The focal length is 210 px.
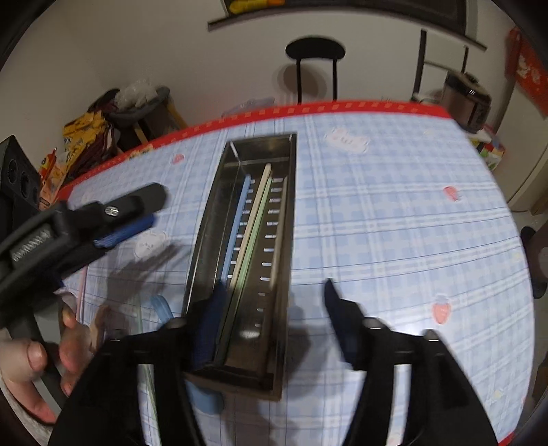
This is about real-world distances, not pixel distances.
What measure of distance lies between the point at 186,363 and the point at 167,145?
1.423 feet

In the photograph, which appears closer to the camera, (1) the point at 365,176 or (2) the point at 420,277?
(2) the point at 420,277

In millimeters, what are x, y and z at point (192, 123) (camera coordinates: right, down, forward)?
(-481, -633, 1096)

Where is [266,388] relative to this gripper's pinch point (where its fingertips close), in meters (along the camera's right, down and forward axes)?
(-0.006, 0.095, 0.008)

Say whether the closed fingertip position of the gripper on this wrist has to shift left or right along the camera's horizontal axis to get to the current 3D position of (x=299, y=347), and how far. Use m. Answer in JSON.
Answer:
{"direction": "right", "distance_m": 0.024}

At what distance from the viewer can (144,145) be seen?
418mm

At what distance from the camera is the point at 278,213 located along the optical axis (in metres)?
0.246

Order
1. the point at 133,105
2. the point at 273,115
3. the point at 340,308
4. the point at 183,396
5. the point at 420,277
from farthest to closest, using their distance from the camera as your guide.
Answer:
the point at 133,105, the point at 273,115, the point at 420,277, the point at 340,308, the point at 183,396

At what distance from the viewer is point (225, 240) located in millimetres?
240

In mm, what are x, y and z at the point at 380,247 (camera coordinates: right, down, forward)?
(114, 21, 203)

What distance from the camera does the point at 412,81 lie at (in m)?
0.784

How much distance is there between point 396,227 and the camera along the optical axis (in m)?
0.208

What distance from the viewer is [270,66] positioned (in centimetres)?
82.8

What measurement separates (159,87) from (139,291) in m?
1.005

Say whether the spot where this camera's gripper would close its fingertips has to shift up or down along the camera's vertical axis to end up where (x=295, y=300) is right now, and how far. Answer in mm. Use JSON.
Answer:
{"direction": "down", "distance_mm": 34}

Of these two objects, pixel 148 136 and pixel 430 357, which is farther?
pixel 148 136

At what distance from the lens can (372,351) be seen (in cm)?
6.2

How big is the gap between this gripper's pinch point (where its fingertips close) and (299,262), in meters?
0.089

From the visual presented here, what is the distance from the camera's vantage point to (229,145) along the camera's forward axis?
0.869 ft

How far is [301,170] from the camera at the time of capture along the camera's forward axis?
0.272 m

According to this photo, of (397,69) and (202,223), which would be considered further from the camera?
(397,69)

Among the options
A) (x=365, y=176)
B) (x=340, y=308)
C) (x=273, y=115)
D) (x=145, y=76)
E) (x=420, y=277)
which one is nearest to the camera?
(x=340, y=308)

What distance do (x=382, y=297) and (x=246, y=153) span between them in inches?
9.77

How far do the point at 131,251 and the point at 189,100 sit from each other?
1.047 metres

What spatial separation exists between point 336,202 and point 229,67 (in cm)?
101.2

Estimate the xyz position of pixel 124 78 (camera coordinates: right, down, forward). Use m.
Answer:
(-0.840, -0.852, 0.736)

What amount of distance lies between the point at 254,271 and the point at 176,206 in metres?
0.164
